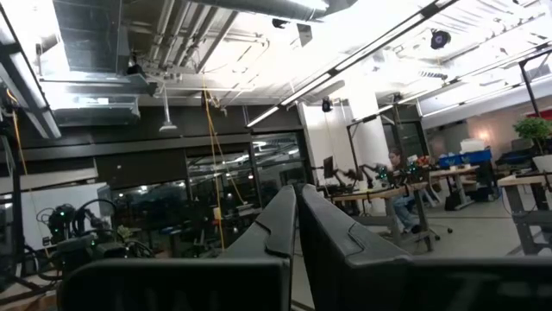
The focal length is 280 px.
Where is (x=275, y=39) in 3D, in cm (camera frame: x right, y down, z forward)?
(1.2, -138.7, 337.5)

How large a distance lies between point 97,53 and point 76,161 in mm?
2011

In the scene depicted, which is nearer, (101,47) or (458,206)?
(101,47)

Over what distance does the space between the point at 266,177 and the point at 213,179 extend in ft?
2.900

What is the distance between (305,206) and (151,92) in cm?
394.3

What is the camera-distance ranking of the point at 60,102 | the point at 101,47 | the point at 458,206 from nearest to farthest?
the point at 101,47
the point at 60,102
the point at 458,206

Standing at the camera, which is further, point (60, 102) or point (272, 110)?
point (272, 110)

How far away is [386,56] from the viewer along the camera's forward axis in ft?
12.409

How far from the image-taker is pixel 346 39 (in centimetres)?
342.4

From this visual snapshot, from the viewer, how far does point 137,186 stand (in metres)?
3.997

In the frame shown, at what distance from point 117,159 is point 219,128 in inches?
62.52

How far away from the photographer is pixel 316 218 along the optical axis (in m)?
0.077

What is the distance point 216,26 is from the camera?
3.033m

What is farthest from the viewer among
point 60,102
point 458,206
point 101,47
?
point 458,206

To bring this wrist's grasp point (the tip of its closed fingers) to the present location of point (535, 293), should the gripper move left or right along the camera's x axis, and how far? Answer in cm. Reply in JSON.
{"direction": "right", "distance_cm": 2.4}

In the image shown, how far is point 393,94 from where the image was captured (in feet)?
15.997

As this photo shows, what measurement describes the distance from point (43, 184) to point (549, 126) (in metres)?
5.340

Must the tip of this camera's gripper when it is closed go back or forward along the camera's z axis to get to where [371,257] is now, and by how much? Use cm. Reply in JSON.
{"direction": "back", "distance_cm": 5.3}

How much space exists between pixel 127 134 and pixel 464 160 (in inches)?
192.77

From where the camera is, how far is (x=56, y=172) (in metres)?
3.660

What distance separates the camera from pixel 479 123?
4377 millimetres

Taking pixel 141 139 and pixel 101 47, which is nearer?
pixel 101 47

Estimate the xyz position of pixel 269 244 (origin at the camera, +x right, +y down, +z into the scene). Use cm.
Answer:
(-0.1, 2.0, 6.4)

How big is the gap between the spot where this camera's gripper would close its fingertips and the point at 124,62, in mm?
3125

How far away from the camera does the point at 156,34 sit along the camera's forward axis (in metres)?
2.911

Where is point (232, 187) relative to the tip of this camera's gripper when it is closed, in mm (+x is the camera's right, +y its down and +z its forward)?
(-689, 512, 4427)

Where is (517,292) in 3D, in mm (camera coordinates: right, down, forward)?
(32, 18, 37)
